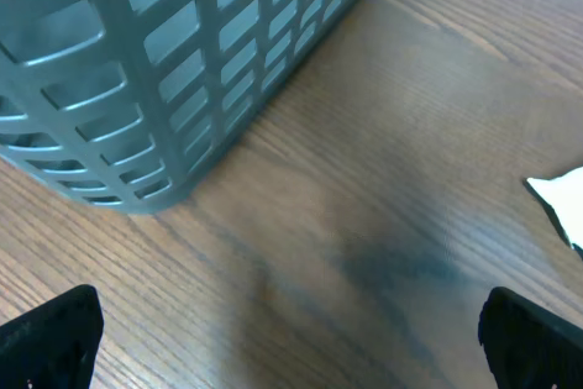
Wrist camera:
Q1. How far sideways must you move the gripper to be aligned with the basket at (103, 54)?
A1. left by 0.052 metres

Q2. In the tool frame, what's the up-or-down component of the offset to the basket from the tool axis?
A2. up by 0.051 metres

Q3. Guess how far the basket is from the lens.
A3. ~0.114 metres

